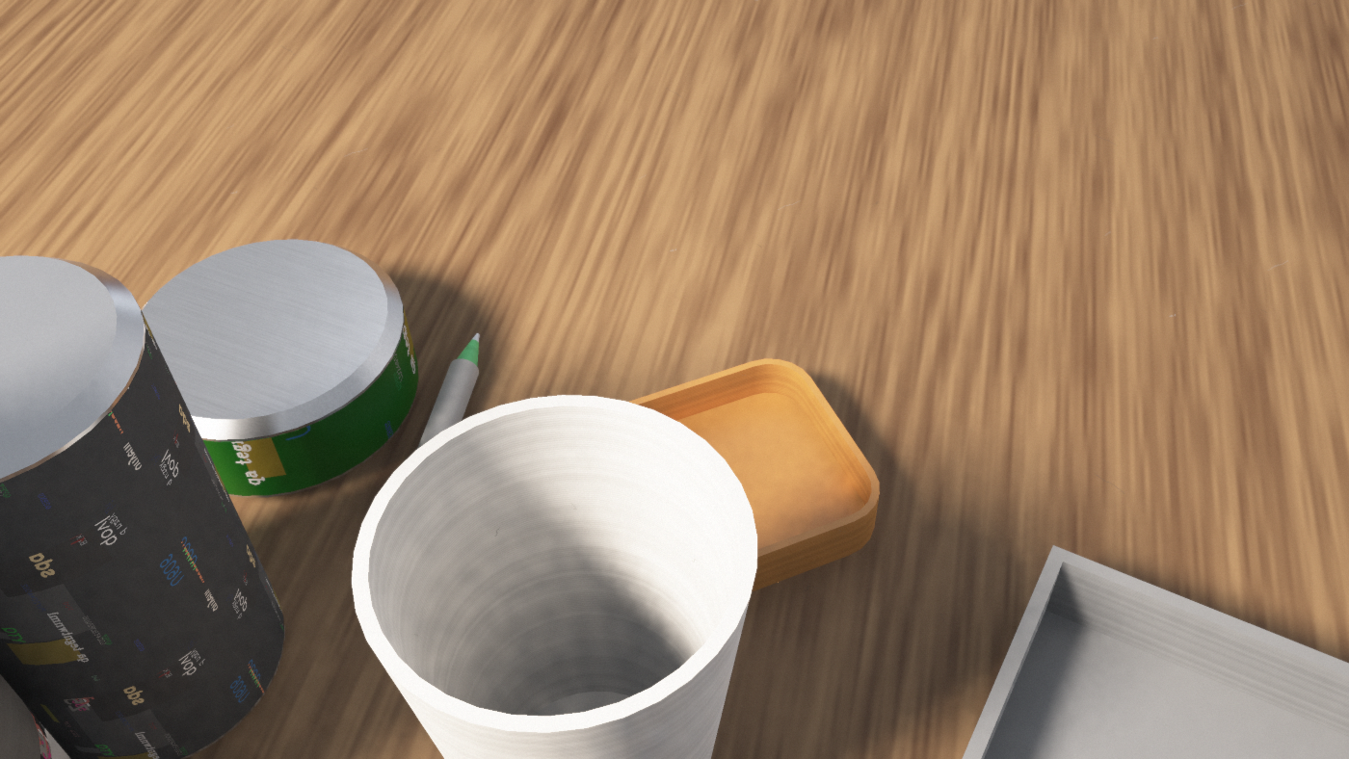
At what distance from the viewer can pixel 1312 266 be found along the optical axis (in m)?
0.434

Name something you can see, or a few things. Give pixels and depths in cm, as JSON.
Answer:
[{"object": "can", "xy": [287, 361], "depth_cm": 36.6}]

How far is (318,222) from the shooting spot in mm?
463

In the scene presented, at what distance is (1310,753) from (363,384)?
27.0cm

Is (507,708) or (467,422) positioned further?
(507,708)

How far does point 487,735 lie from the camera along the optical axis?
0.215 metres

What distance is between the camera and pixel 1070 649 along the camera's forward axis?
13.04 inches

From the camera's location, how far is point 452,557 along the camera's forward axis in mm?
270

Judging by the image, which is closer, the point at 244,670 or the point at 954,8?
the point at 244,670

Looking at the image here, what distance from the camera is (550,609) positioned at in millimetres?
301

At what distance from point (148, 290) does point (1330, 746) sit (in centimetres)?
39.2

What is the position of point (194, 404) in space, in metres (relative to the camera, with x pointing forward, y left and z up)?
(0.355, 0.137, -0.007)

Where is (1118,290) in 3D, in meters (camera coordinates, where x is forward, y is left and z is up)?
(0.428, -0.152, 0.031)

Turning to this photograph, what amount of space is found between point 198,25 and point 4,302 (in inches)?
13.36

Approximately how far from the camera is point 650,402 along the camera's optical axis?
1.239ft

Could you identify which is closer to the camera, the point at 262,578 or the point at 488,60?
the point at 262,578

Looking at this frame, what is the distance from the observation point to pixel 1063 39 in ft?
1.749

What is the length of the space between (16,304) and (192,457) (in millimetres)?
48
